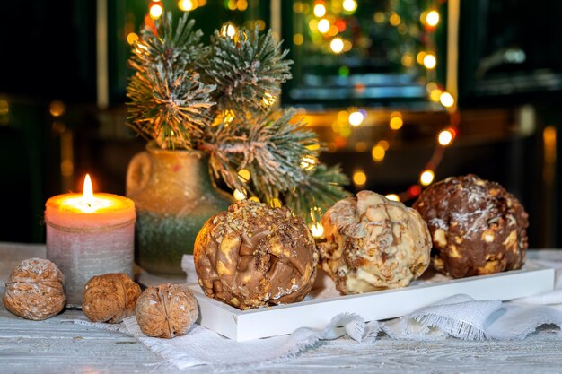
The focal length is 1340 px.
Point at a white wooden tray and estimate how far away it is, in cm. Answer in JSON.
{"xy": [366, 301], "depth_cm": 88.2}
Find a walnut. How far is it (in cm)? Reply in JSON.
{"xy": [166, 310], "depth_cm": 84.4}
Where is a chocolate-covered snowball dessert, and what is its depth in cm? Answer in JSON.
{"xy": [255, 256], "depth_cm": 85.0}
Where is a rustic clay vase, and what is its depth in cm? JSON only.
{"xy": [171, 204], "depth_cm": 98.0}
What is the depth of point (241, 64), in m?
0.94
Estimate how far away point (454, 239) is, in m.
0.93
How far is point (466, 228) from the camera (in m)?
0.92
